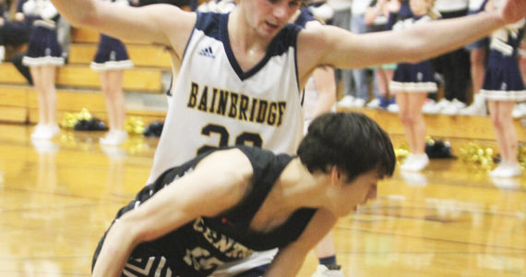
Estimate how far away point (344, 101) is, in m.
17.00
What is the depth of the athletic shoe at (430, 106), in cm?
1561.5
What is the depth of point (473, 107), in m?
15.14
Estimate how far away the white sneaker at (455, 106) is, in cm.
1534.2
